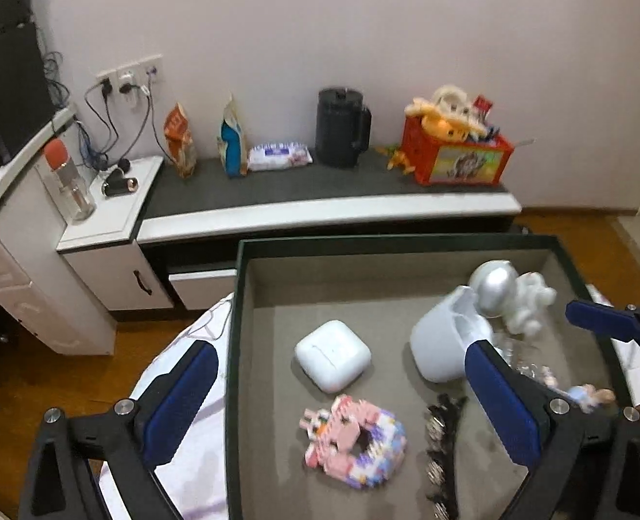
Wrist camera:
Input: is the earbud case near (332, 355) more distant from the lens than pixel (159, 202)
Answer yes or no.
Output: no
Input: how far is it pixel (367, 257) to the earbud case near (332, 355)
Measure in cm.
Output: The distance separating pixel (367, 257) and the earbud case near (332, 355) is roughly 7.5 centimetres.
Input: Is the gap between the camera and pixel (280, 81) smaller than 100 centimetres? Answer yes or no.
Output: yes
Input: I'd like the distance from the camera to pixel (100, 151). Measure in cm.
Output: The estimated depth of pixel (100, 151) from the camera is 80.1 centimetres.
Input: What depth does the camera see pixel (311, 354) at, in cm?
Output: Pixel (311, 354) appears at a camera distance of 18.5 centimetres.
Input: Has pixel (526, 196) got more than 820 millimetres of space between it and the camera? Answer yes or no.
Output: yes
